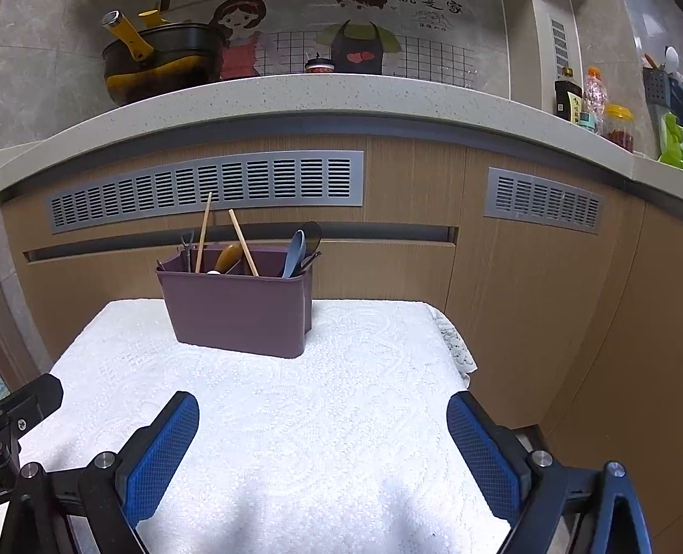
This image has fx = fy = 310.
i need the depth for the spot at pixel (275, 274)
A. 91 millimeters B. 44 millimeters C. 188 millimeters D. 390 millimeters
D. 390 millimeters
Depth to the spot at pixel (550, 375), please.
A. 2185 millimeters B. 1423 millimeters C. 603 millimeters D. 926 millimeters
C. 603 millimeters
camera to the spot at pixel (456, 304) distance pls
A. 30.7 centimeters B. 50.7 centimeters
B. 50.7 centimeters
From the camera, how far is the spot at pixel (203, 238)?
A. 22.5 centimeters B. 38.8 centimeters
B. 38.8 centimeters
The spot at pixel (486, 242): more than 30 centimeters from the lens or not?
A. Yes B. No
A. Yes
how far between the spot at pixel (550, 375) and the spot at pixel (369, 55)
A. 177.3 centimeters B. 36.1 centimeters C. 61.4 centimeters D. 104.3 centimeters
D. 104.3 centimeters
